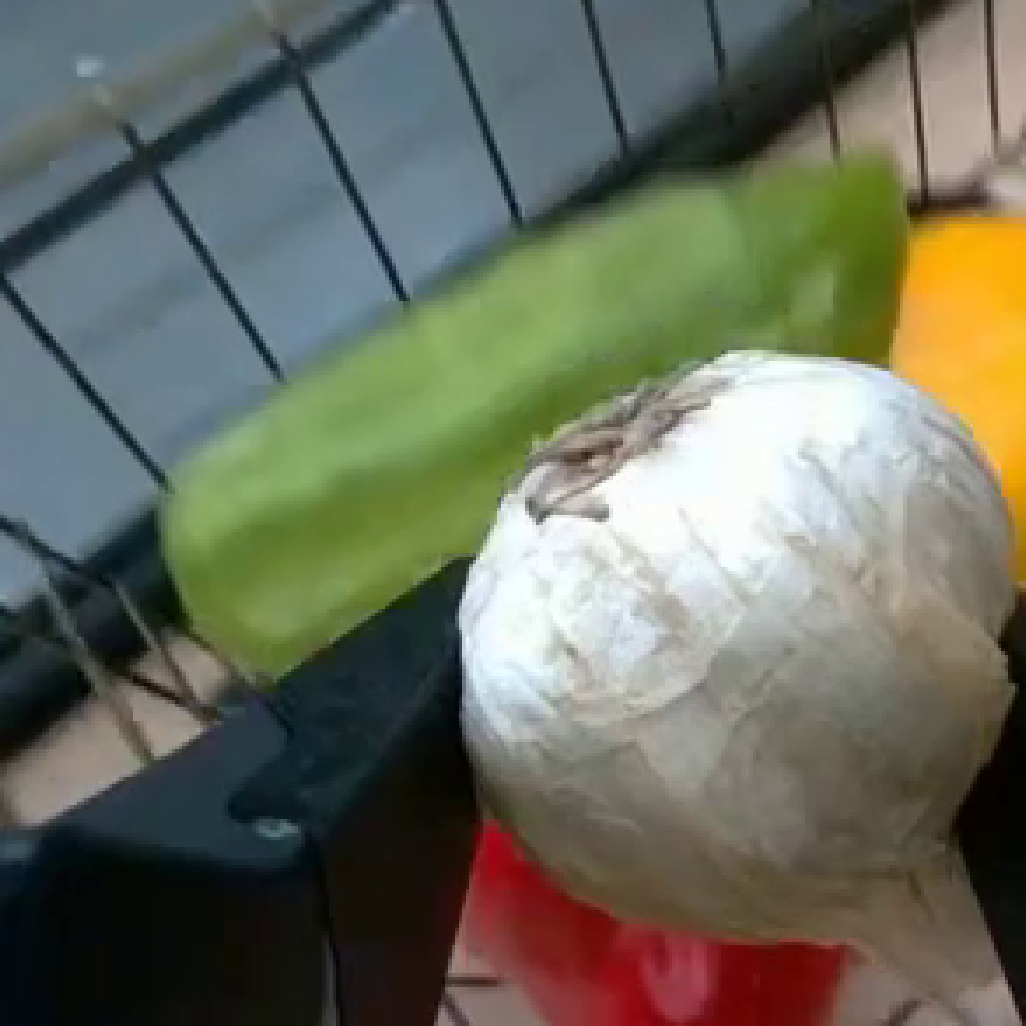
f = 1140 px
would the garlic be more than 70 mm across
(Y/N)
=> N
Give me the depth of the garlic.
=> 75 mm
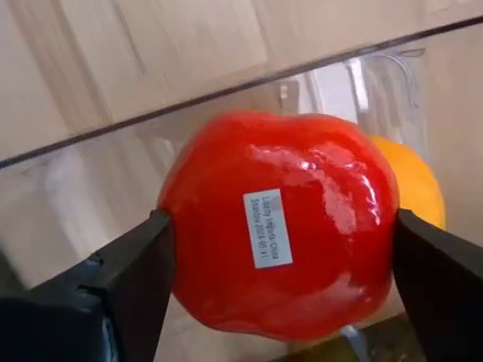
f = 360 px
would the red apple be more than 89 mm across
(Y/N)
=> N
Give me the depth of the red apple.
=> 89 mm
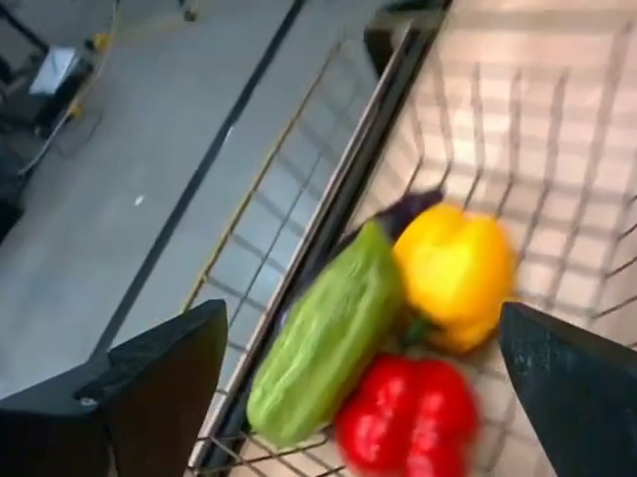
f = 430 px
would the green gourd be more than 110 mm across
(Y/N)
=> N
Give me the depth of the yellow pepper at pixel <451, 270>.
=> 244 mm
